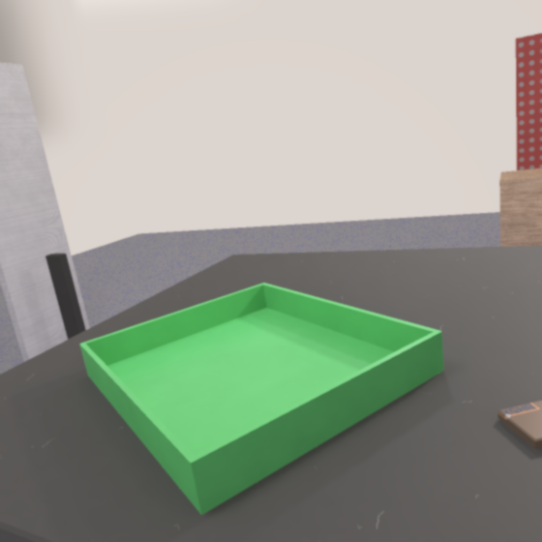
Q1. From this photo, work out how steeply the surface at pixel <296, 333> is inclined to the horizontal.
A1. 0°.

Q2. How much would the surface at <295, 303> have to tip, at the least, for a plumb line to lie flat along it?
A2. 0°.

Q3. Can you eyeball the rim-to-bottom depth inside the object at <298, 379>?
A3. 2.7 centimetres.

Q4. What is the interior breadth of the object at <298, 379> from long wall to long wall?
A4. 19.4 centimetres.

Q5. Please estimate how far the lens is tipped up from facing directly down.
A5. 75°.

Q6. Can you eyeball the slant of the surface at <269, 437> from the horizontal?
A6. 90°.

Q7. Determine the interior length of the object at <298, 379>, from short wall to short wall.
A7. 22.3 centimetres.

